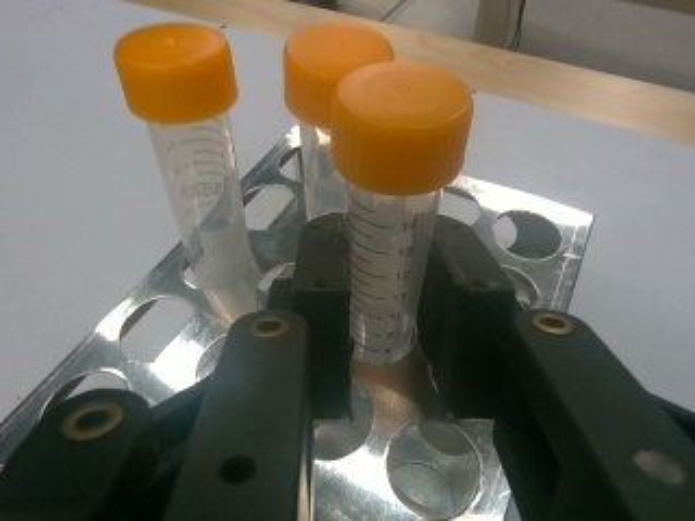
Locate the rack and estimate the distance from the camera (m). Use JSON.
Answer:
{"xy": [533, 233], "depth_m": 0.134}

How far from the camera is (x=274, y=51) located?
0.345 metres

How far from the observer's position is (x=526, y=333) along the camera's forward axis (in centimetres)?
7.2

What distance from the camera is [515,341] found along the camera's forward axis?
0.237 feet

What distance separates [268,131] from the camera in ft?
0.933

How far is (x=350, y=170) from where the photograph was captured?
0.062 metres

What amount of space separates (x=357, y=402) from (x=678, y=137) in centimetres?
32.1

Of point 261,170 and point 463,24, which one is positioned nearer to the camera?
point 261,170

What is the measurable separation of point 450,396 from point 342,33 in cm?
7.1

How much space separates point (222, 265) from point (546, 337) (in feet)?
0.259

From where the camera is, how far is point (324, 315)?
0.257ft

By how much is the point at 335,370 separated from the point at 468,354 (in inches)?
0.89

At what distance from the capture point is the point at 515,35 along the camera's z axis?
1.386 meters

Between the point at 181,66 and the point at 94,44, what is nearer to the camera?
the point at 181,66

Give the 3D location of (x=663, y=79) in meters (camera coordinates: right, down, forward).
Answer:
(1.072, -0.615, 1.584)

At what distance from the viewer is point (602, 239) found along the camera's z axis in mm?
229

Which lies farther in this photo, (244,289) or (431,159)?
(244,289)

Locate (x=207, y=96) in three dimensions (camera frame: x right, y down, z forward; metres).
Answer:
(-0.026, -0.030, 0.087)
